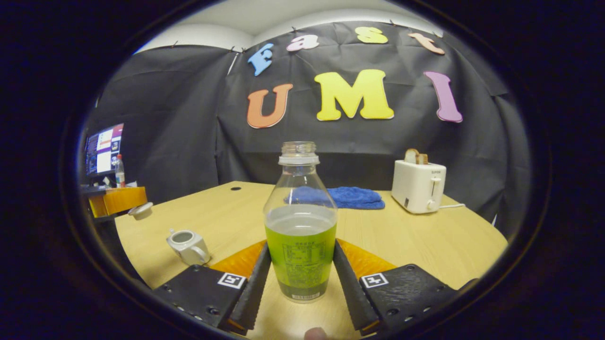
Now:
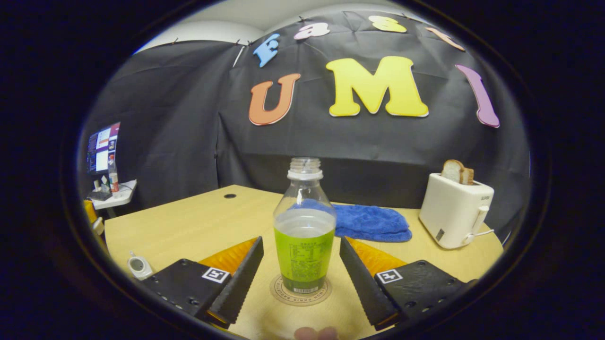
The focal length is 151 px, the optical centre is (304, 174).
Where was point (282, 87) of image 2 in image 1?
[277, 95]
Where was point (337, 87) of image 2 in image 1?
[323, 97]
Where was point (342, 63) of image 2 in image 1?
[327, 76]
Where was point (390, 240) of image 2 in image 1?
[368, 207]
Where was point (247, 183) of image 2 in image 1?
[247, 179]
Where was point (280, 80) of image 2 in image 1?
[274, 89]
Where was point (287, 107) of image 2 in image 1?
[282, 113]
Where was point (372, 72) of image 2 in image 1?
[351, 85]
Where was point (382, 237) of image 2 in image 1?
[362, 205]
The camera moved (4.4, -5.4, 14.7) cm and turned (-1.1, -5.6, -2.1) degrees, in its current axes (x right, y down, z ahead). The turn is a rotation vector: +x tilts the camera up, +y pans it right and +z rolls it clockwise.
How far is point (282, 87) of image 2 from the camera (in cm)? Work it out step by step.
In image 1: (277, 95)
Lens distortion: too large to triangulate
Depth ~ 64.5 cm
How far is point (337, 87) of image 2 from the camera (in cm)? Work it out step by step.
In image 1: (323, 97)
Lens distortion: too large to triangulate
Depth ~ 49.6 cm
